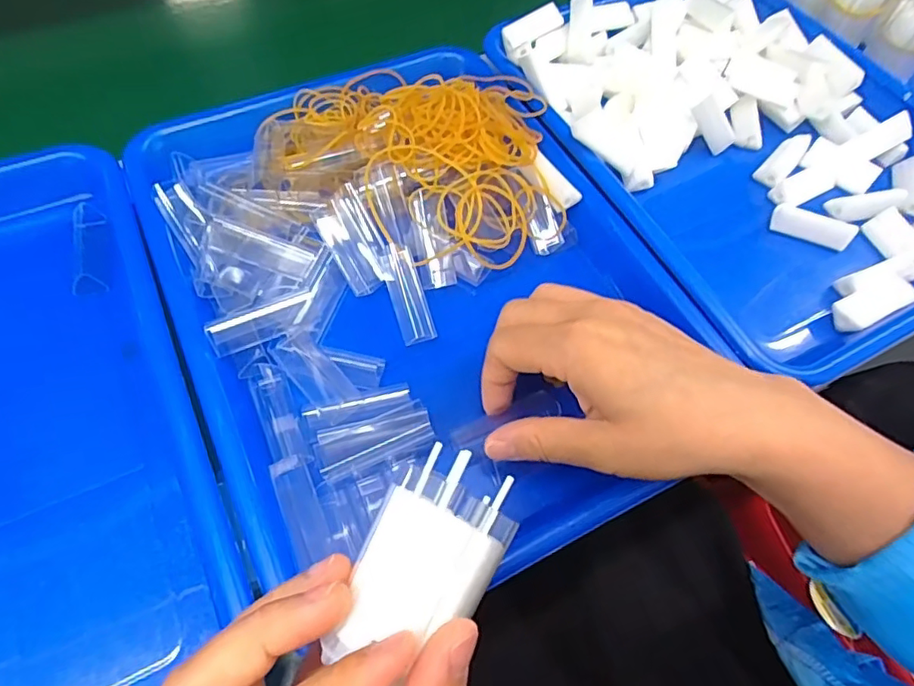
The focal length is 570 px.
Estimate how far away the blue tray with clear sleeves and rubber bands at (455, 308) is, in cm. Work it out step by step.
Edge pixels: (390, 64), (553, 551)
Real size ≈ 29.7 cm
Size in the image = √((553 − 390)² + (551 − 64)²) = 514 px
Depth = focal length × real size ÷ size in the image = 570 × 29.7 ÷ 514 = 32.9 cm
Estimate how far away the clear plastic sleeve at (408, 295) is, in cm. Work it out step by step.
Edge pixels: (391, 244), (422, 342)
Real size ≈ 5.7 cm
Size in the image = √((422 − 391)² + (342 − 244)²) = 103 px
Depth = focal length × real size ÷ size in the image = 570 × 5.7 ÷ 103 = 31.5 cm
